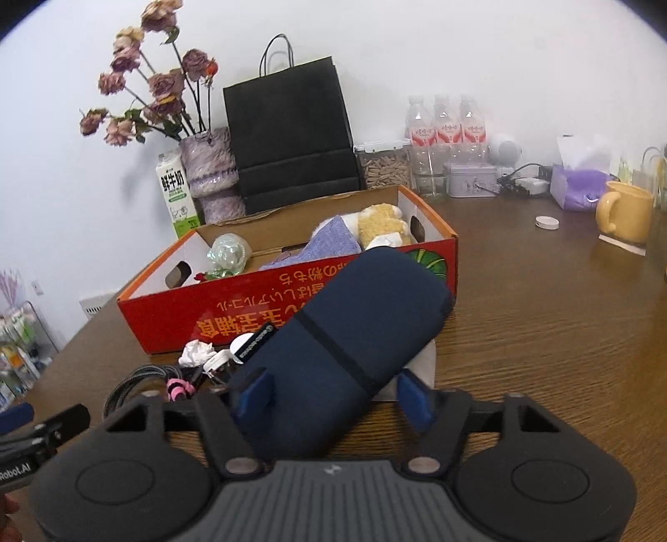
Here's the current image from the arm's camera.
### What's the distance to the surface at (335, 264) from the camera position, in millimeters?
~244 mm

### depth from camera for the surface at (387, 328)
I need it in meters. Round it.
~0.16 m

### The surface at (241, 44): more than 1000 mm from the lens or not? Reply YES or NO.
NO

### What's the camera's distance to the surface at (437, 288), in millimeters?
~163 mm

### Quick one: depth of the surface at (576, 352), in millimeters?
~192 mm

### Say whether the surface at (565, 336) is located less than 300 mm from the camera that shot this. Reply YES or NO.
YES

